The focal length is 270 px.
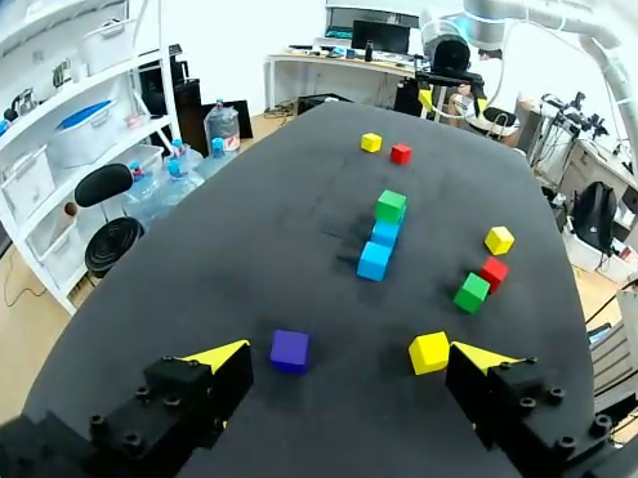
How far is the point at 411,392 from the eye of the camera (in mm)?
214

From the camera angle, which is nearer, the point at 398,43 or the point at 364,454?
the point at 364,454

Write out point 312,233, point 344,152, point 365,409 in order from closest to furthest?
point 365,409, point 312,233, point 344,152

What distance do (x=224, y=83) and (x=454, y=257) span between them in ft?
8.707

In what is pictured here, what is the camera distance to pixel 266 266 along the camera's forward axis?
0.325 meters

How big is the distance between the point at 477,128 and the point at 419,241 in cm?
206.1

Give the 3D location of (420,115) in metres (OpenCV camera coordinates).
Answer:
(0.939, -1.191, 2.262)

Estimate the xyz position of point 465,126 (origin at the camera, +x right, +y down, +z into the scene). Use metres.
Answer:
(1.249, -0.996, 1.966)

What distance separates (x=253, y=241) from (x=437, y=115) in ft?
8.634

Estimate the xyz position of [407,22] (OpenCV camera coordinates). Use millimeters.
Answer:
(960, -2604, 2339)

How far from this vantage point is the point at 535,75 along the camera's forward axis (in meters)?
1.655

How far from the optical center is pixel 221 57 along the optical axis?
198.8cm

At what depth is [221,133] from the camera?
1.905 meters

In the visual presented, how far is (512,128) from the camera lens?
1670 millimetres

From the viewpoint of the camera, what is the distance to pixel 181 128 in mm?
1549

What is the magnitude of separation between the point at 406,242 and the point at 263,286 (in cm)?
19.9

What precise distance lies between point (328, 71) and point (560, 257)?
11.221ft

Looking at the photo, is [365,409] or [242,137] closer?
[365,409]

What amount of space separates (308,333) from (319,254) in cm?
11.0

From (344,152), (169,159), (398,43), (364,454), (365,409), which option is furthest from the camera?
(398,43)

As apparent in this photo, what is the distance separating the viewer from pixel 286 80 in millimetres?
2894

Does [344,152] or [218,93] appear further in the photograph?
[218,93]

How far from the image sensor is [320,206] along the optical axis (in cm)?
41.1
